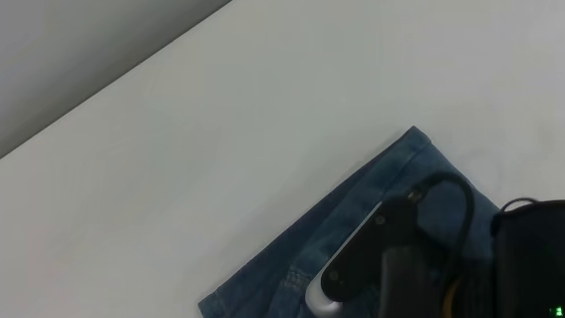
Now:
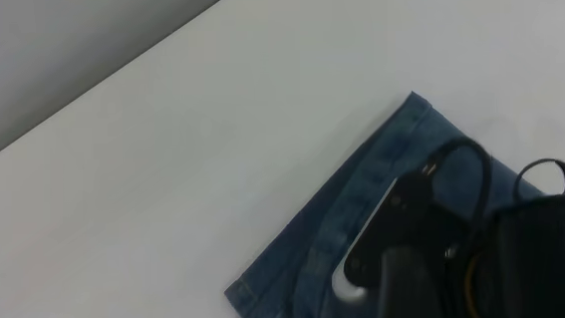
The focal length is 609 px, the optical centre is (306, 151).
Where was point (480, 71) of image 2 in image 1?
[481, 78]
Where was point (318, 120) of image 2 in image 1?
[320, 126]
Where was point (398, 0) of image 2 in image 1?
[399, 8]
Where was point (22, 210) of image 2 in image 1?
[27, 215]
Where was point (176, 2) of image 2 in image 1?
[180, 9]
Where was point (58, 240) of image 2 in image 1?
[62, 245]
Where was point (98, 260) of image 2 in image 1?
[102, 265]
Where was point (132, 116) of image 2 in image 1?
[136, 122]
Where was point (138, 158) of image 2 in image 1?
[142, 163]
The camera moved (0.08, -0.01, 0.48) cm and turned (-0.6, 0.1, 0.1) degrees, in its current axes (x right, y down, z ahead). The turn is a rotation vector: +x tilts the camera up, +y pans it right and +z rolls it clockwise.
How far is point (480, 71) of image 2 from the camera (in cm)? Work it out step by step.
In image 1: (481, 78)
Lens distortion: small
Without the rotation = (481, 78) rotated by (0.6, -0.1, -0.1) degrees = (480, 71)
Parallax in x = 480 - 480 = 0 px, too small to triangulate
Depth ~ 47.3 cm
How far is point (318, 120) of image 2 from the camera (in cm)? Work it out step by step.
In image 1: (320, 126)
Lens distortion: small
Without the rotation = (320, 126) rotated by (0.6, -0.1, -0.1) degrees = (319, 120)
Parallax in x = 319 - 318 = 1 px, too small to triangulate
Depth ~ 47.2 cm
